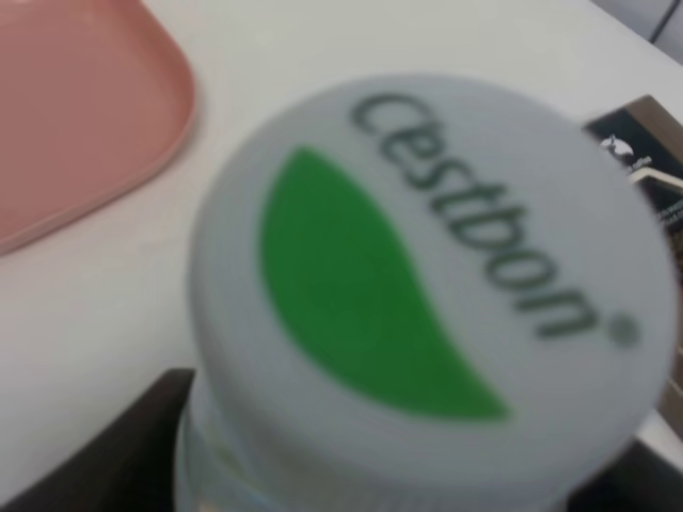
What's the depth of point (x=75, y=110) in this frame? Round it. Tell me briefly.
Point (x=75, y=110) appears at a camera distance of 26 centimetres.
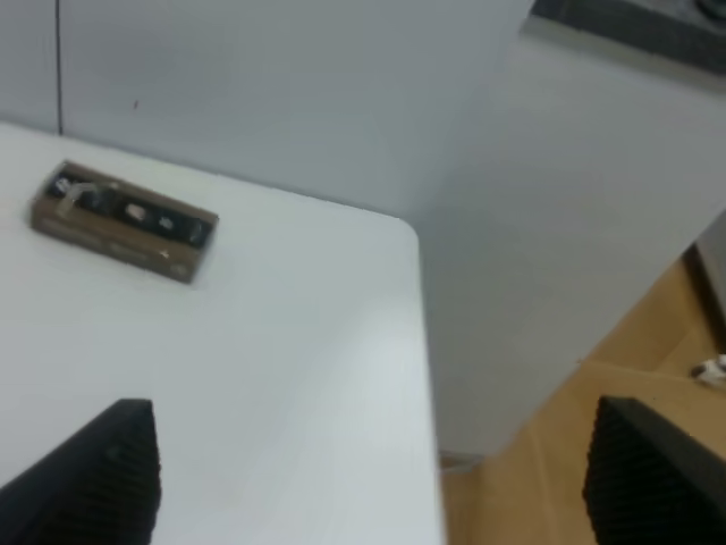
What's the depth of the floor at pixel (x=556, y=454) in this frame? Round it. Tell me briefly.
The floor at pixel (x=556, y=454) appears at a camera distance of 167 centimetres.
